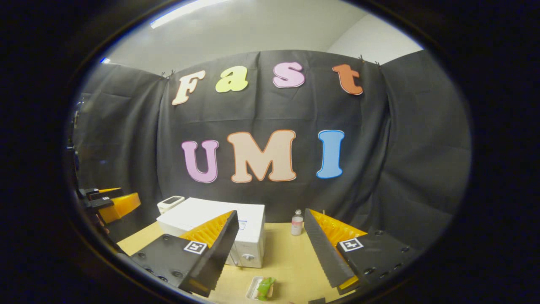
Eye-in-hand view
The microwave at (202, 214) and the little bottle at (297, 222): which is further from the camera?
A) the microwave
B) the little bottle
B
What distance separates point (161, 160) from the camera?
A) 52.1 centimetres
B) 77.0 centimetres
B
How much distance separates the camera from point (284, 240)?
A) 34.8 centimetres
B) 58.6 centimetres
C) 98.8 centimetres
B
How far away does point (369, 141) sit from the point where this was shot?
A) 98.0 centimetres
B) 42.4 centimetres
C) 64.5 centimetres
C
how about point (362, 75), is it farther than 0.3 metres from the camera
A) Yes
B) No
A
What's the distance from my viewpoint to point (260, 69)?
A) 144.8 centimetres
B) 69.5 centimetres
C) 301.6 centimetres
B
